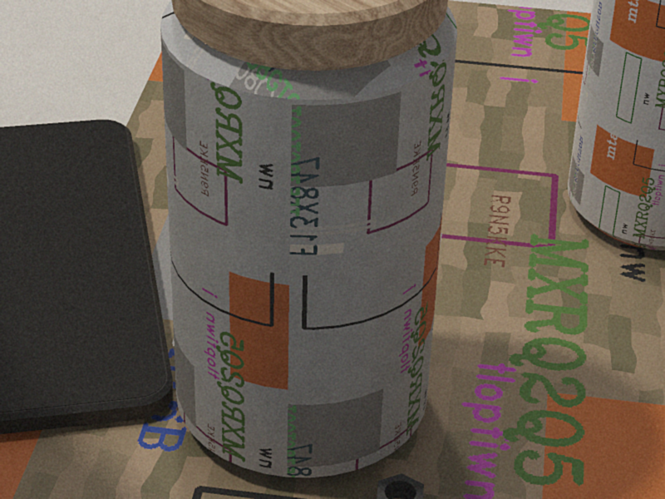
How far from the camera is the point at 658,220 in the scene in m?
0.532

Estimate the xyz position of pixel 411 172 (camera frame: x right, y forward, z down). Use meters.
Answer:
(0.020, 0.396, -0.019)

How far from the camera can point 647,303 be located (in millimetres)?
522

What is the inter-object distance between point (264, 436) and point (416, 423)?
0.049 m

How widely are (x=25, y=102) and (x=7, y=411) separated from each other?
18.8cm

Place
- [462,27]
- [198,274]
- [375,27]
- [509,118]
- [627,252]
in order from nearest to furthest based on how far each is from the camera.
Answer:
[375,27], [198,274], [627,252], [509,118], [462,27]

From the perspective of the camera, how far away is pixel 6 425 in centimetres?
46.0

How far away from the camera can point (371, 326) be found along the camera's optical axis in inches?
16.45

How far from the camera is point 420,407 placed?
45.9 cm

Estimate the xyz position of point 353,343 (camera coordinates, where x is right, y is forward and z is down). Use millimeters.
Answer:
(6, 418, 25)

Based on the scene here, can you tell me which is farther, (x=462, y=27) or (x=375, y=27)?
(x=462, y=27)

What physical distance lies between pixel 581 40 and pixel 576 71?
2.7cm

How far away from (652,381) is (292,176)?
0.163 metres

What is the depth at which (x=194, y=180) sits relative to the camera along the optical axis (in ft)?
1.312

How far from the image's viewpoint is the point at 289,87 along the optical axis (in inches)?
14.63

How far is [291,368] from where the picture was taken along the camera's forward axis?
16.55 inches

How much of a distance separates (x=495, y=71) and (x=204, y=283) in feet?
0.853

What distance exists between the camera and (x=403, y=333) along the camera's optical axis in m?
0.428

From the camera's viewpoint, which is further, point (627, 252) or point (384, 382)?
point (627, 252)

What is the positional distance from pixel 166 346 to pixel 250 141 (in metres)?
0.124

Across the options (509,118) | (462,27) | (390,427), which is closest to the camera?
(390,427)

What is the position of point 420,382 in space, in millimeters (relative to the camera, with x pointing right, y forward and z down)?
(25, 451, 38)

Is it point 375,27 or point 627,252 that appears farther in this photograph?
point 627,252
